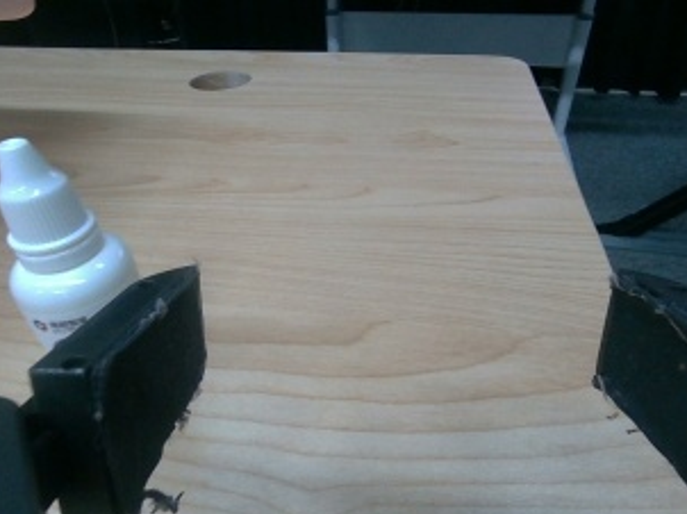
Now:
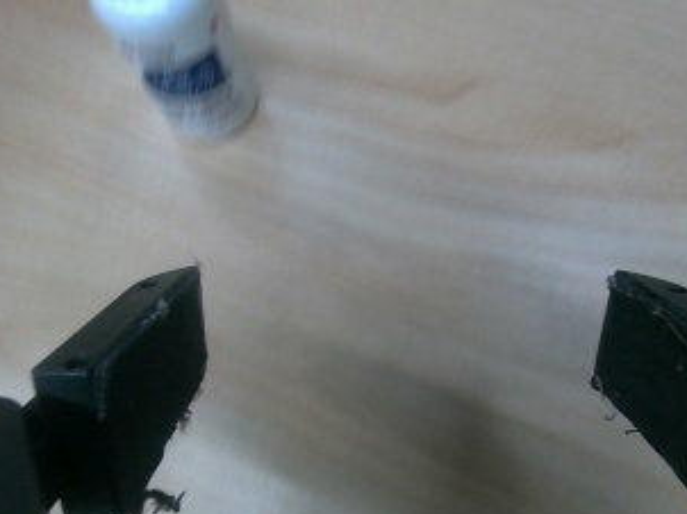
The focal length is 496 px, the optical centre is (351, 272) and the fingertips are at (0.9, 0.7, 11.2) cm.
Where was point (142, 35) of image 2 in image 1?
[55, 311]
